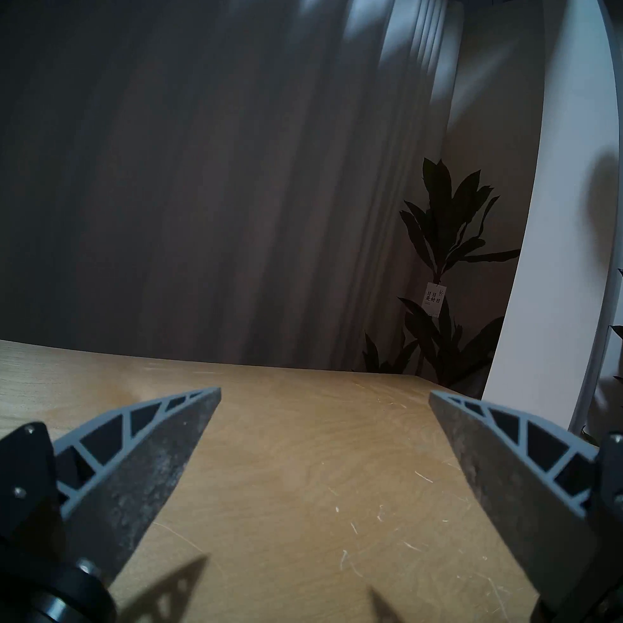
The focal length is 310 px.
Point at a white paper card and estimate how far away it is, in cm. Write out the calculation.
Location: (434, 296)
Opposite edges: (429, 314), (437, 284)
Size in the image = √((437 − 429)² + (314 − 284)²) = 31 px
Actual size ≈ 12.6 cm
Depth = focal length × actual size ÷ size in the image = 310 × 12.6 ÷ 31 = 126.0 cm
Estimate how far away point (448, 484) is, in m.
0.283
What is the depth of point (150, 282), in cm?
86.5
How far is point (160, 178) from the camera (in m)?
0.828
